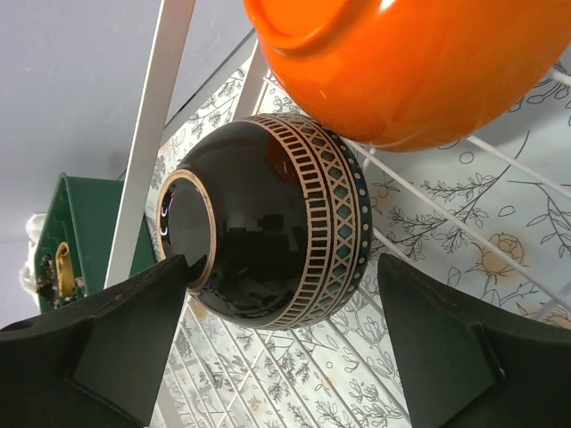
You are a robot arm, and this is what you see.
### What does the patterned bowl @ x=264, y=207 measure across?
9.4 centimeters

### I'm wondering how far the patterned bowl @ x=264, y=207 is from the green divided tray @ x=84, y=209.
34.5 centimeters

### What's the range from the camera to the green divided tray @ x=84, y=209?
39.1 centimeters

### Estimate how far from the lens the patterned bowl @ x=264, y=207 is.
12.5 centimeters

